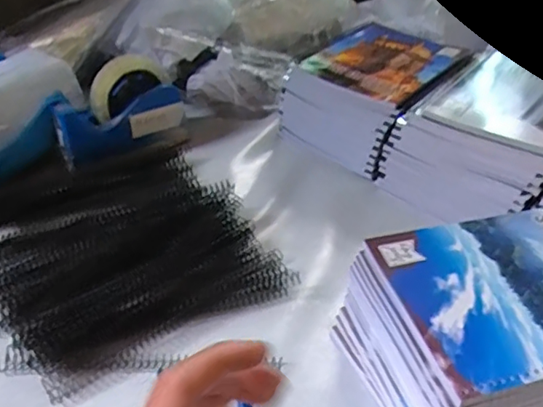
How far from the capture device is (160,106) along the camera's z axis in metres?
0.686

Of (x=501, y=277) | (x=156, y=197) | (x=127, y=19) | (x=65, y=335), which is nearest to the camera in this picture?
(x=501, y=277)

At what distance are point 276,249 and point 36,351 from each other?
0.778 ft

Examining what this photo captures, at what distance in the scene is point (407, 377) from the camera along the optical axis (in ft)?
1.260

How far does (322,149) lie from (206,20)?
0.800ft

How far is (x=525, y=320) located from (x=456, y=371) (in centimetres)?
7.1

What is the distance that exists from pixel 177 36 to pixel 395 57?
0.941 ft

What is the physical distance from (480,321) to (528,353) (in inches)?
1.38

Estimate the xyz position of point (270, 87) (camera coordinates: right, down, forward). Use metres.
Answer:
(-0.002, -0.160, 0.750)

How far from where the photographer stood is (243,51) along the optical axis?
0.788 m

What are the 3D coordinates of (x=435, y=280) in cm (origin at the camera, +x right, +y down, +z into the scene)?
(12.1, 5.6, 40.0)

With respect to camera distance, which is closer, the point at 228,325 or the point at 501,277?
the point at 501,277

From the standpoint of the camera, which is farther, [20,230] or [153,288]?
[20,230]

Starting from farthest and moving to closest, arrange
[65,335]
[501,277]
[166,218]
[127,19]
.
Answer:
[127,19], [166,218], [65,335], [501,277]

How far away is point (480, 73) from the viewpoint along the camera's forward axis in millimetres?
614

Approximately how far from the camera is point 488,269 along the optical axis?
409 millimetres

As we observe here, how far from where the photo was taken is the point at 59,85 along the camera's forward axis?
2.159 feet

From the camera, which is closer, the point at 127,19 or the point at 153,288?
the point at 153,288

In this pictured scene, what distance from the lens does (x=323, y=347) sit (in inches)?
18.44

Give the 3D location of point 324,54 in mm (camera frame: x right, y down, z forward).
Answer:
(66, -183, 668)

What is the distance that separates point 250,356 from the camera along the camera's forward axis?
22.9cm

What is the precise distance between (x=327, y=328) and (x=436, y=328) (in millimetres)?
136

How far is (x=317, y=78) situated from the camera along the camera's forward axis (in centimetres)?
63.4
